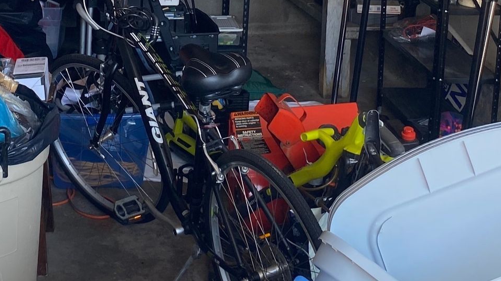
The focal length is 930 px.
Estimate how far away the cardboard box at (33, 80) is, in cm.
335.9
